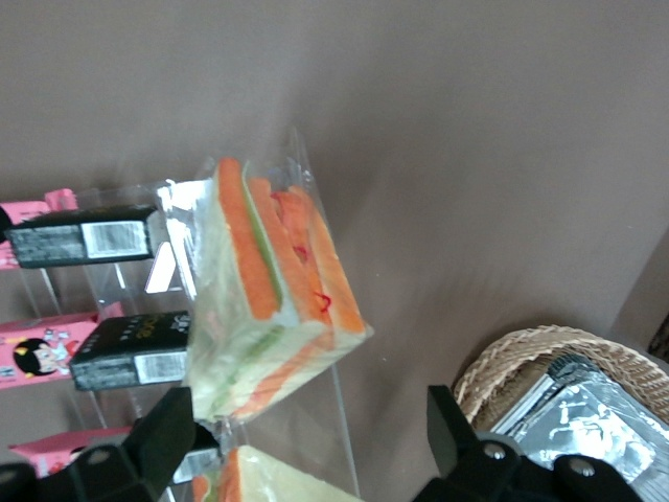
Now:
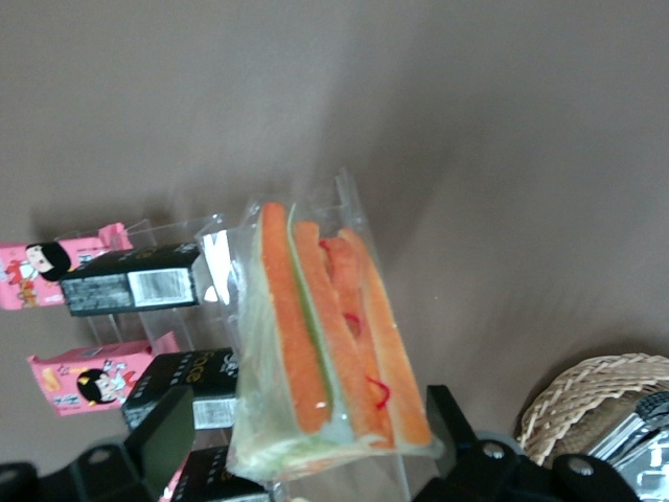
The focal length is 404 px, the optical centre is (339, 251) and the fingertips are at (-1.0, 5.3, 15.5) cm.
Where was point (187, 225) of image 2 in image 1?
[140, 187]
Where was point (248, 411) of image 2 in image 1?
[204, 328]
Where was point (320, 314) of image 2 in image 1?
[272, 242]
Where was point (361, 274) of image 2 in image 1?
[308, 219]
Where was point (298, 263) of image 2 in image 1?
[252, 204]
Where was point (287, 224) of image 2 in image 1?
[242, 175]
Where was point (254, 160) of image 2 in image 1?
[207, 137]
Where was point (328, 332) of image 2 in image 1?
[279, 254]
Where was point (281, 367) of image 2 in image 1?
[237, 277]
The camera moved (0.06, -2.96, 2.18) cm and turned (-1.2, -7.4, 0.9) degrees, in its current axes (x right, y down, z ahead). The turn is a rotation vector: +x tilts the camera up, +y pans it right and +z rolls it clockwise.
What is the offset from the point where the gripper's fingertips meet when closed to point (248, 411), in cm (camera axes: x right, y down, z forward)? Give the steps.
In image 1: (204, 328)
Lens distortion: small
Without the rotation = (204, 328) rotated by (1.2, 7.4, -0.9) degrees = (261, 318)
Shift in y = 318 - 411 = -93 px
Pixels from centre = 318 - 251 = 67 px
Depth = (focal length * move down - pixels from centre * move ahead) / shift = (404 * (-2.96) - 67 * 2.18) / (-93) = (-1195.84 - 146.06) / (-93) = -1341.9 / (-93) = 14.4 cm
Right of the camera = (x - centre x) * depth / focal length = (248 - 339) * 14.4 / 404 = -3.2 cm
Down from the camera = (y - centre y) * depth / focal length = (411 - 251) * 14.4 / 404 = 5.7 cm
From the fingertips = (right, down, depth) - fingertips = (-3.2, 5.7, 14.4) - (-1.0, 5.3, 15.5) = (-2.2, 0.4, -1.1) cm
Between the fingers? maybe
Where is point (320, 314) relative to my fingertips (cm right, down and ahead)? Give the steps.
In image 1: (272, 242)
Lens distortion: small
Without the rotation = (272, 242) rotated by (1.2, 7.4, -0.9) degrees = (325, 234)
Shift in y = 234 - 314 = -80 px
Pixels from centre = 234 - 251 = -17 px
Depth = (focal length * move down - pixels from centre * move ahead) / shift = (404 * (-2.96) - (-17) * 2.18) / (-80) = (-1195.84 - (-37.06)) / (-80) = -1158.78 / (-80) = 14.5 cm
Right of the camera = (x - centre x) * depth / focal length = (320 - 339) * 14.5 / 404 = -0.7 cm
Down from the camera = (y - centre y) * depth / focal length = (314 - 251) * 14.5 / 404 = 2.3 cm
From the fingertips = (right, down, depth) - fingertips = (-0.7, 2.3, 14.5) - (-1.0, 5.3, 15.5) = (0.3, -3.0, -1.0) cm
Between the fingers? no
